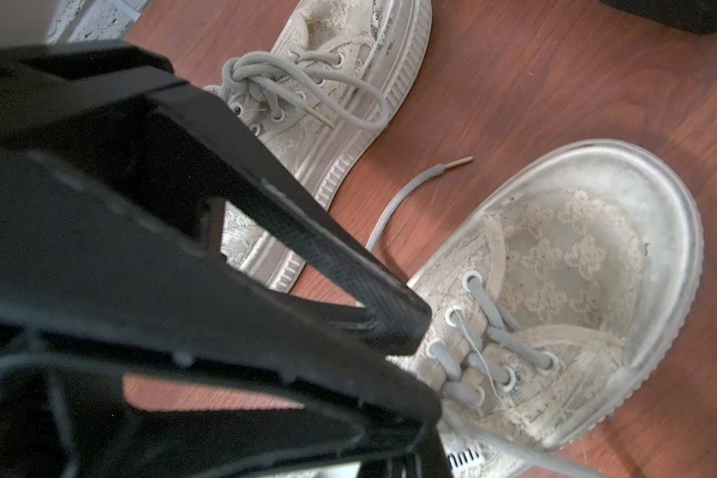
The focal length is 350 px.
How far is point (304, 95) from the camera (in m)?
0.205
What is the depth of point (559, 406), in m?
0.126
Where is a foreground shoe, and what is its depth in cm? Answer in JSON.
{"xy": [557, 287], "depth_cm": 13.9}
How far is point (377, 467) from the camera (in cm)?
7.0
